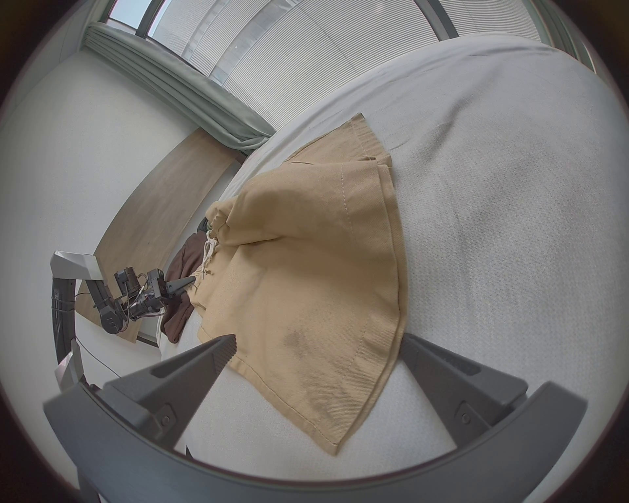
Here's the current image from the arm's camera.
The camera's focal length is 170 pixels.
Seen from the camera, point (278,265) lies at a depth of 18.8cm.
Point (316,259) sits 15.0cm from the camera.
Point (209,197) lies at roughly 100.0cm from the camera.
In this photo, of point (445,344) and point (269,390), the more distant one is point (269,390).
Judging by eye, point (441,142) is 11.2cm from the camera.
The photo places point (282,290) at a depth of 16.3cm.
